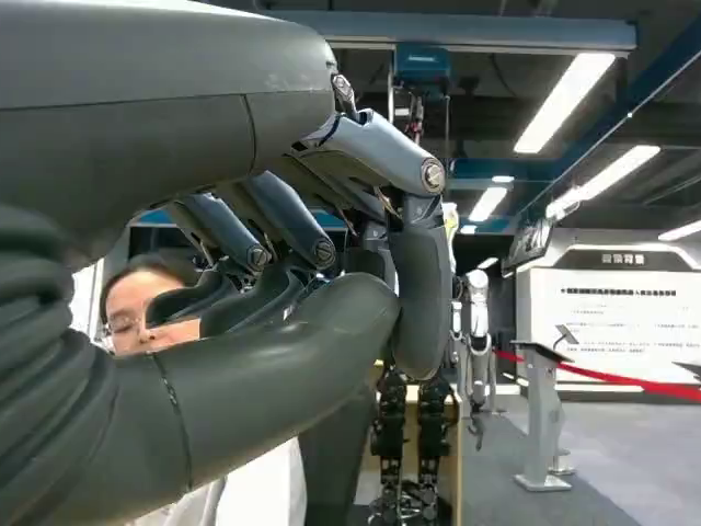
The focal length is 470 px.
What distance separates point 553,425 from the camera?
9.201 ft

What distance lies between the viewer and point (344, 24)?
2.463 meters

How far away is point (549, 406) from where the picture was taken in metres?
2.817

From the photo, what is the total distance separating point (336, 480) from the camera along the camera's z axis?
2.872 feet

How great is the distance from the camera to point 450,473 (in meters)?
2.249
